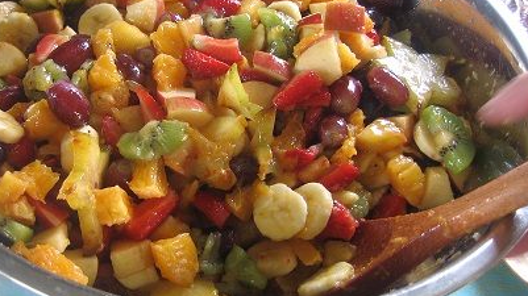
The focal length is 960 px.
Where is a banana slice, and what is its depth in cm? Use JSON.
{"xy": [279, 212], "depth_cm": 49.0}
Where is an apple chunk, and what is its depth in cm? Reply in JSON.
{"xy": [321, 59], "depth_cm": 52.8}
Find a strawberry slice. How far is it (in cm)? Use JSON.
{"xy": [150, 216], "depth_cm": 49.0}
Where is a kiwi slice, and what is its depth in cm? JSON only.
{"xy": [153, 140], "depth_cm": 49.7}
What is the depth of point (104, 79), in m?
0.524
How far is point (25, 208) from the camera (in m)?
0.486
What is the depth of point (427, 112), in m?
0.543
